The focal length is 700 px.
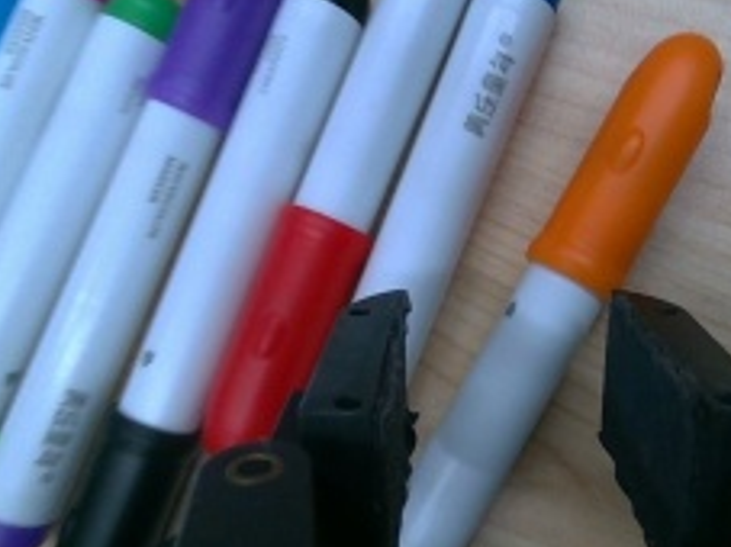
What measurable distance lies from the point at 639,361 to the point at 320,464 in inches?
1.57

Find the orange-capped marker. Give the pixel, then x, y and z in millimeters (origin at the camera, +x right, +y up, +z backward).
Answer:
(623, 165), at (43, 18, -113)

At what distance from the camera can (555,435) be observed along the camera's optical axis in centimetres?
12.5

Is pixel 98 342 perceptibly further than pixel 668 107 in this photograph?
Yes

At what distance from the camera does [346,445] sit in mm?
69

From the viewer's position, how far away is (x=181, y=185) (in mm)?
133

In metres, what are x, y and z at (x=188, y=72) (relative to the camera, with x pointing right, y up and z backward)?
(-0.031, 0.036, -0.132)

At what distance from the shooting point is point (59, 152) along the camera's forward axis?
137 mm

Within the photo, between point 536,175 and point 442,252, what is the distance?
0.026 metres

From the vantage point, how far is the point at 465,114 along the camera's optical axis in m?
0.120

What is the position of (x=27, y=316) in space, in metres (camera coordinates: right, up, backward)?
(-0.062, -0.008, -0.138)

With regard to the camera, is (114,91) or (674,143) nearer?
(674,143)

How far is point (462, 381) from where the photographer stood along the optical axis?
0.426 feet

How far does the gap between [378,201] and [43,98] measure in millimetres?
67

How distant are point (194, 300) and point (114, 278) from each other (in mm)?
17

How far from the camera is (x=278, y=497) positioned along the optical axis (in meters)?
0.063

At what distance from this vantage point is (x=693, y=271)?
12.2 centimetres
